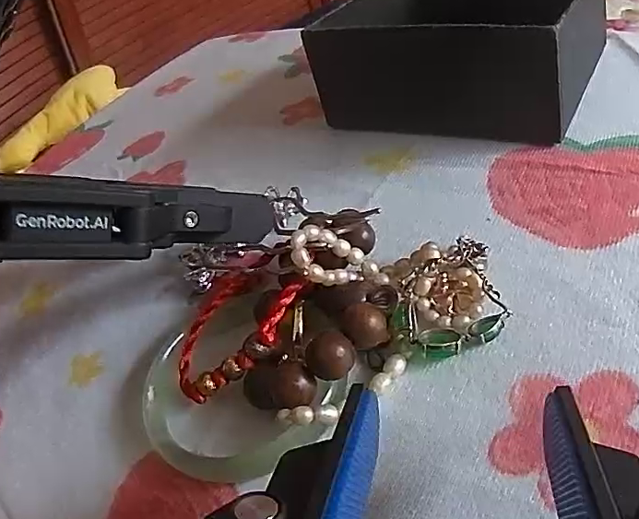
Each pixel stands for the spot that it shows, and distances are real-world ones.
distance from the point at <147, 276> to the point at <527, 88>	18.3 cm
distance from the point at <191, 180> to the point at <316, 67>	8.9 cm
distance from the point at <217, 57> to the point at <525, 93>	32.6 cm
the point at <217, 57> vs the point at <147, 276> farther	the point at <217, 57>
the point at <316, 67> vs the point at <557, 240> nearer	the point at <557, 240>
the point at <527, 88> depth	21.8 cm
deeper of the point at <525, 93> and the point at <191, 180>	the point at <191, 180>
